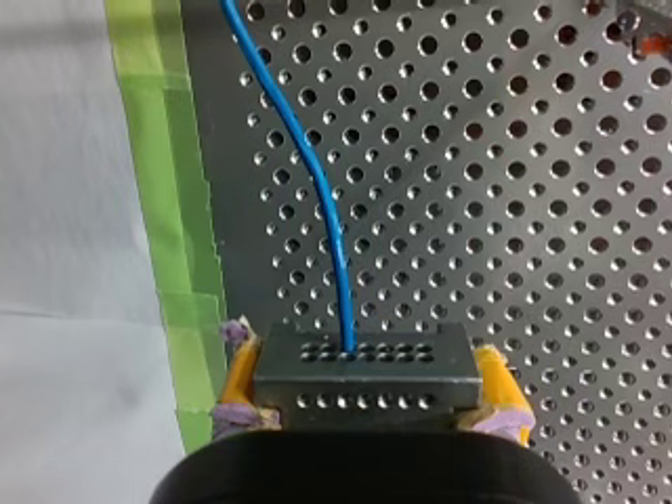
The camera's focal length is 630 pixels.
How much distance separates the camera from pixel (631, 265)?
311mm

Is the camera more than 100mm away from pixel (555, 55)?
yes

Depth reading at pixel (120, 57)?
328mm

